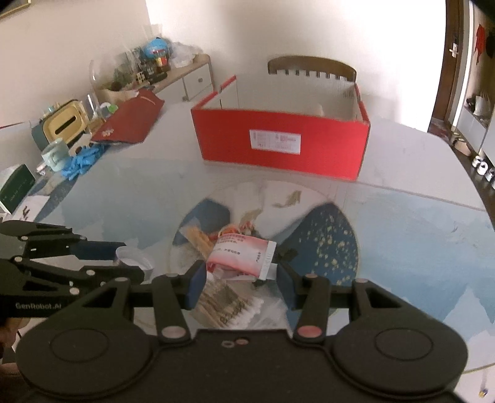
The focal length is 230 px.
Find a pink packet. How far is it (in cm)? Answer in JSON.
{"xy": [236, 254], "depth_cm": 14.1}
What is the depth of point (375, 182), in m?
0.337
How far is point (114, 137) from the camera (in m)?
0.511
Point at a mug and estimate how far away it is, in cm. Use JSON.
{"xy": [55, 156], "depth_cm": 47.5}
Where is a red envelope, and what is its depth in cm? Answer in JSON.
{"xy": [131, 122], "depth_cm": 54.3}
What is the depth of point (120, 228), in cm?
33.3
